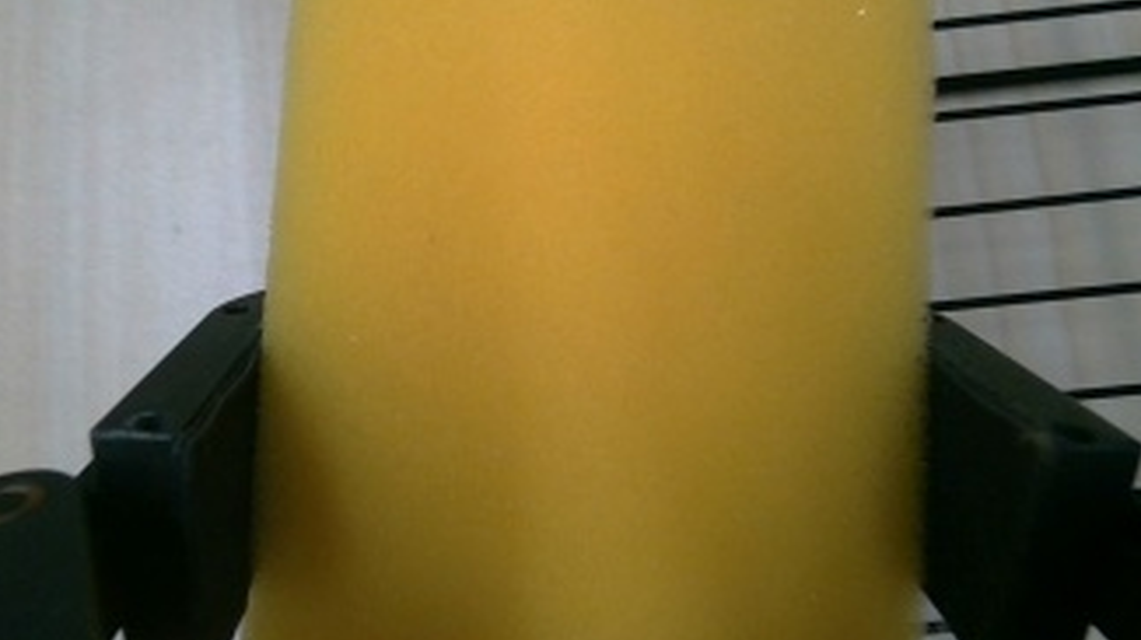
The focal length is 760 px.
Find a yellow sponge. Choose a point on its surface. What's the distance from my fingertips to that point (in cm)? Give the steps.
Where the fingertips would meet: pixel (552, 320), depth ≈ 11.2 cm
Yellow sponge: pixel (600, 274), depth ≈ 7.5 cm
Forward = object depth - fingertip depth = 7.5 - 11.2 = -3.7 cm
Right of the fingertips ≈ 0.2 cm
Down from the fingertips ≈ -0.7 cm
Distance = sqrt(forward^2 + right^2 + down^2) = sqrt((-3.7)^2 + 0.2^2 + (-0.7)^2) = 3.8 cm
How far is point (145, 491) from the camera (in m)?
0.064
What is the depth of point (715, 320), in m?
0.075
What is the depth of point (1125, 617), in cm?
6.3
